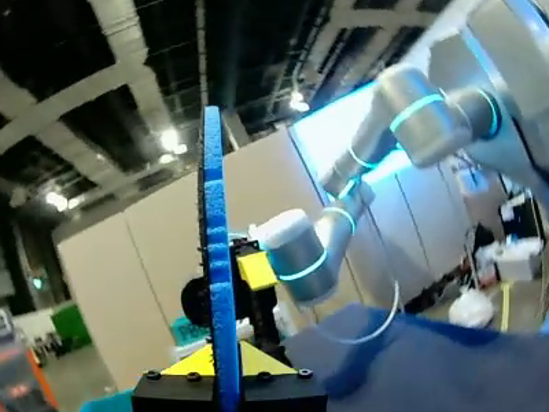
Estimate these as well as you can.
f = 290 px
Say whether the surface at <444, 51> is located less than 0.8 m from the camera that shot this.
Yes.
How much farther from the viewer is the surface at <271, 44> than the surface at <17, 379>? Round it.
About 3.7 m.
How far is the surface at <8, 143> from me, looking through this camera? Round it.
About 3.8 m.
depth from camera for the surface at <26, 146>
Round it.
About 4.4 m.
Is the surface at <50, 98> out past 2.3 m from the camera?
Yes.
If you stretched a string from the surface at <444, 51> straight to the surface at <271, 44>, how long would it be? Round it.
About 5.6 m.
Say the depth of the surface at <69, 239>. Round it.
About 2.2 m.
